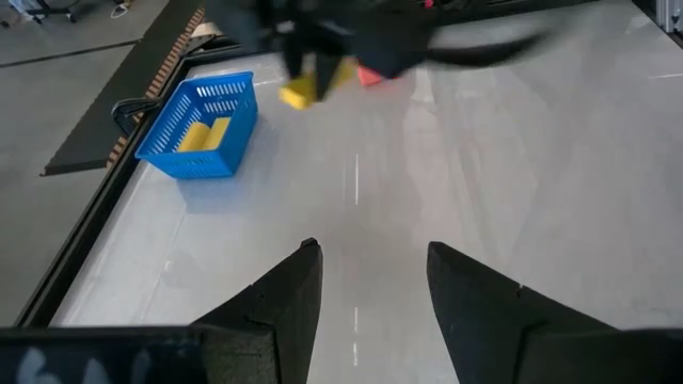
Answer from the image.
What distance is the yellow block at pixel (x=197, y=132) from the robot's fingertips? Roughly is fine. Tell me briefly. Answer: Estimated at 41 centimeters.
